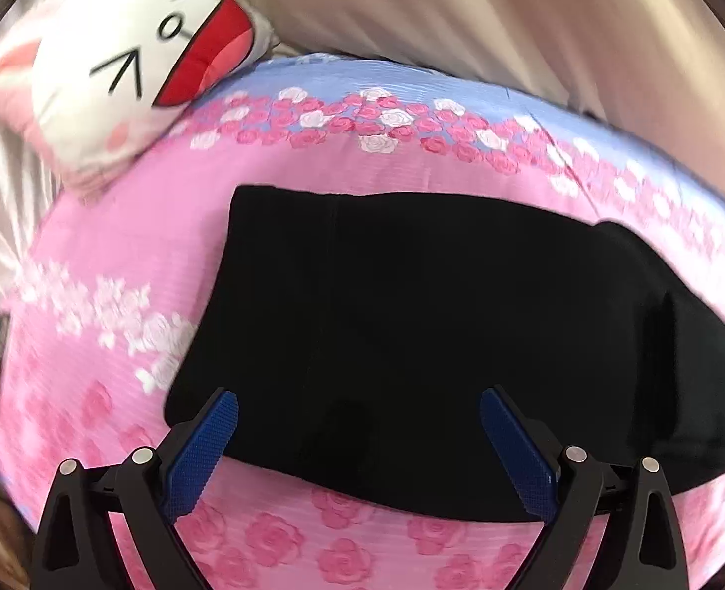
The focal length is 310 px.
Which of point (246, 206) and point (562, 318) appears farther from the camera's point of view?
point (246, 206)

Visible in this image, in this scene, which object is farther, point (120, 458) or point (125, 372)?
point (125, 372)

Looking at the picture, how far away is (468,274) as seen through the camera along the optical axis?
0.589 ft

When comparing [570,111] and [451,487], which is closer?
[451,487]

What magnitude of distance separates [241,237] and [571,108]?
46.1cm

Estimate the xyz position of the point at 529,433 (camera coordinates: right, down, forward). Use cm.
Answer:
(4.9, 4.0, 7.4)

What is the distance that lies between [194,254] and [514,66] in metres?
0.426

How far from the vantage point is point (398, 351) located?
163 mm

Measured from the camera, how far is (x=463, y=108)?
30.2 cm

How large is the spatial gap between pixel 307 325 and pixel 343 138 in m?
0.199

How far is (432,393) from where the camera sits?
0.154 metres

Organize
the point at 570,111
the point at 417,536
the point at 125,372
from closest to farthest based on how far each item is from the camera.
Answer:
the point at 417,536, the point at 125,372, the point at 570,111

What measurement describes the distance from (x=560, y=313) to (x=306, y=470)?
0.180 m

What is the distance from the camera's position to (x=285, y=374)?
157mm

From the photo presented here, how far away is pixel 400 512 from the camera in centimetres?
13.3

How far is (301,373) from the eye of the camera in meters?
0.157

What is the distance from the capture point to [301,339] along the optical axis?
6.49 inches

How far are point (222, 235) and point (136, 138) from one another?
21.7 cm

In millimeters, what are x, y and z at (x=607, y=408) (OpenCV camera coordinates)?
(164, 73, 144)

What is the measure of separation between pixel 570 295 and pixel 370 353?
14.3 centimetres

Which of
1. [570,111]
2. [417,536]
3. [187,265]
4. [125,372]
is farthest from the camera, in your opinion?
[570,111]

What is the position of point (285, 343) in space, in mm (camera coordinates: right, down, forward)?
(-43, 26, 164)

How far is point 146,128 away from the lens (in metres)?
0.259
